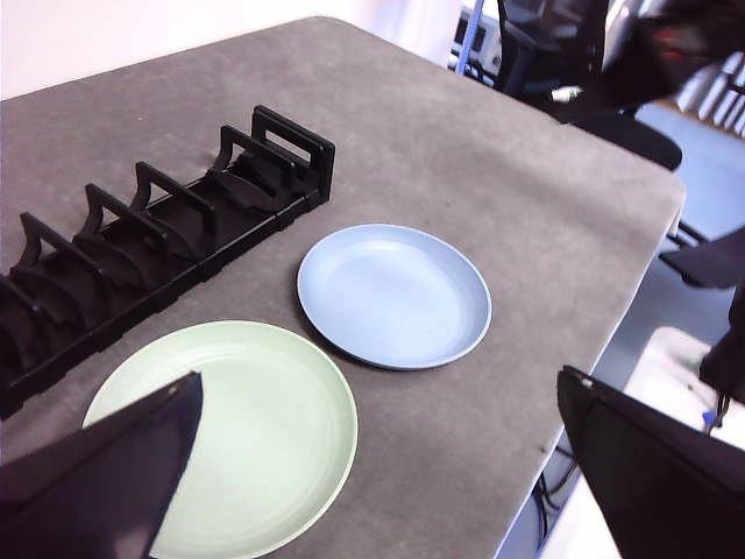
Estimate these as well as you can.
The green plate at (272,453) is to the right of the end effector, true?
No
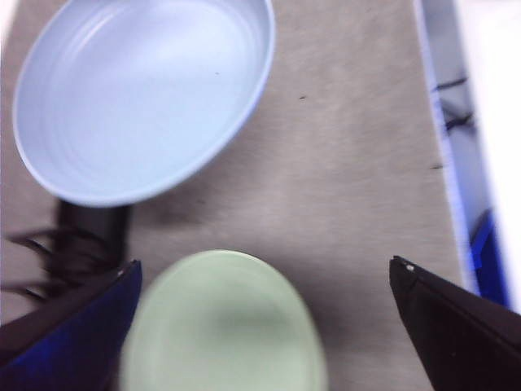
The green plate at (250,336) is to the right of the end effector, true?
No
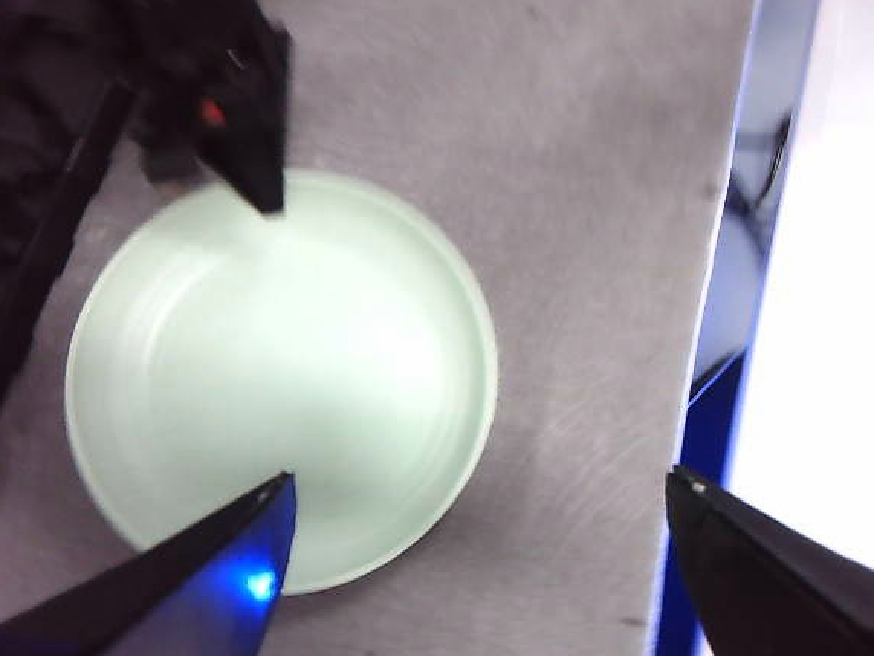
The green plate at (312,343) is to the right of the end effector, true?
No
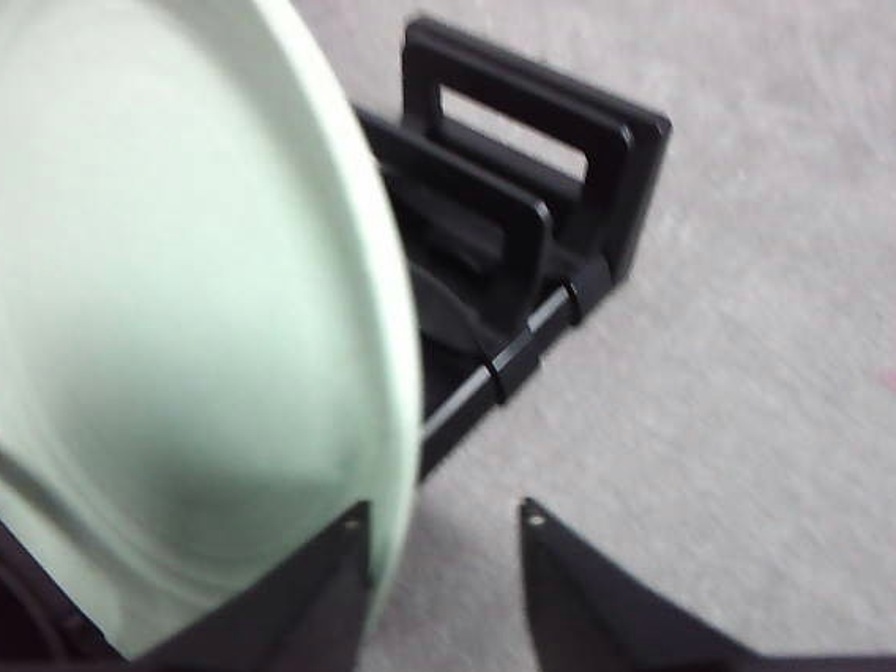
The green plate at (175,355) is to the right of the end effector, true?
No
